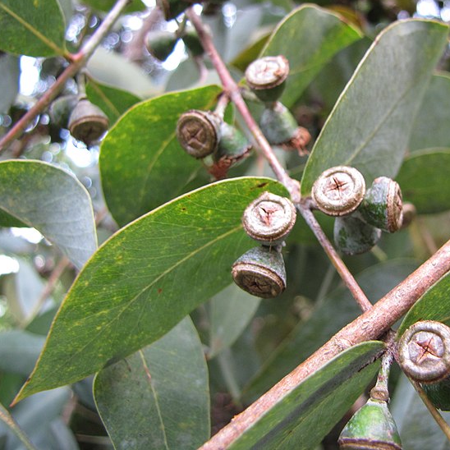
> Which one is more distant from the lens: the point at (136, 160) or the green seed capsule at (383, 204)? Reply in plain English.
From the camera's viewpoint, the farther of the point at (136, 160) and the green seed capsule at (383, 204) is the point at (136, 160).
> Could you tell me how far apart the elongated leaf at (149, 279) and the seed capsule at (428, 351) really are? (in cm) Reply in plain English.
The distance from the elongated leaf at (149, 279) to the seed capsule at (428, 351) is 7.5 cm.
> What is the depth value of the seed capsule at (428, 351)? (in cm) Reply in plain English.
The distance between the lens and the seed capsule at (428, 351) is 22.3 cm.
> is the elongated leaf at (149, 279) further away than 20 cm from cam
Write 1 for yes and 0 for no.
1
